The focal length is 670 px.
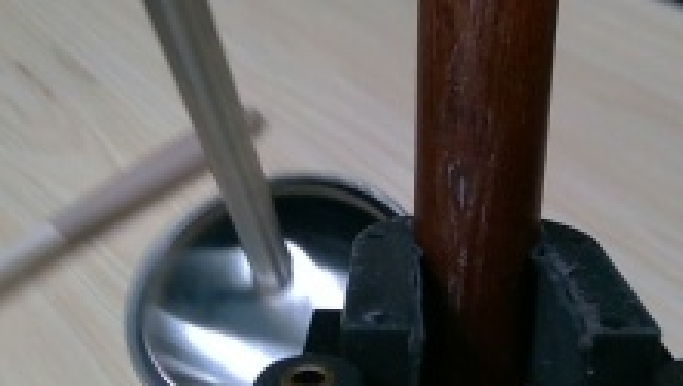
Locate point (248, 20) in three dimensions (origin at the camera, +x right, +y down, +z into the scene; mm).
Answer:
(-63, -120, 482)

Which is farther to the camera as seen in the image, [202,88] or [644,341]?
[202,88]

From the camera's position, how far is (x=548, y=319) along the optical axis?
0.261 feet

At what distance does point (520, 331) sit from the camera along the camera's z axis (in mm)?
87

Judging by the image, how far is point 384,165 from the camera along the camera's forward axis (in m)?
0.375

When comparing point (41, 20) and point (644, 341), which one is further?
point (41, 20)

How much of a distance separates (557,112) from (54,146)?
0.977 ft

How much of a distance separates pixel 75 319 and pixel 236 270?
80 mm

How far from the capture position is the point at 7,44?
0.490 metres

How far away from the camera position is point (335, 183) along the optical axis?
36.1 centimetres

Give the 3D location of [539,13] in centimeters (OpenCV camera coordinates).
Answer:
(2.3, -2.1, 7.7)

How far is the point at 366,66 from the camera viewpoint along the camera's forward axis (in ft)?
1.423

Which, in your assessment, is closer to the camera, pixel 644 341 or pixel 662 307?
pixel 644 341

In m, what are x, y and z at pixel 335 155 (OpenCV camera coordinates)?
(-0.002, -0.021, 0.384)

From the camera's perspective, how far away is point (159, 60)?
1.512ft

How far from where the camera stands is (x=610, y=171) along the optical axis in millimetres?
352

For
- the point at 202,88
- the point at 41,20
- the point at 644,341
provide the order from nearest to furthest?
the point at 644,341, the point at 202,88, the point at 41,20

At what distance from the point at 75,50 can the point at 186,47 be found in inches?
11.72

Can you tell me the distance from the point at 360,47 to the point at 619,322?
0.395m

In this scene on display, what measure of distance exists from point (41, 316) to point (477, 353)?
0.979 ft

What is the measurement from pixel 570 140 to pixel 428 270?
308mm

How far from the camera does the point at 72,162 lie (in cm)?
40.4

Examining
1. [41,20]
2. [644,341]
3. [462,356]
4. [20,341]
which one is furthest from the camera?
[41,20]
